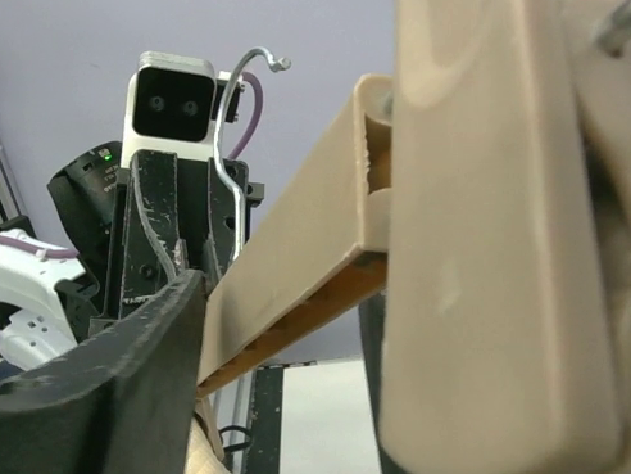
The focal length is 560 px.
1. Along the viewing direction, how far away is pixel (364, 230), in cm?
7.5 cm
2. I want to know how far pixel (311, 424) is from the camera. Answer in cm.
70.0 cm
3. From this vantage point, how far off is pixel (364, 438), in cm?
66.9 cm
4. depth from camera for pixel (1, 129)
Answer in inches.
27.3 in
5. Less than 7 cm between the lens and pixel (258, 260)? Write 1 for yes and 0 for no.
0
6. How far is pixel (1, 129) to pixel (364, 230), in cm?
75.9 cm
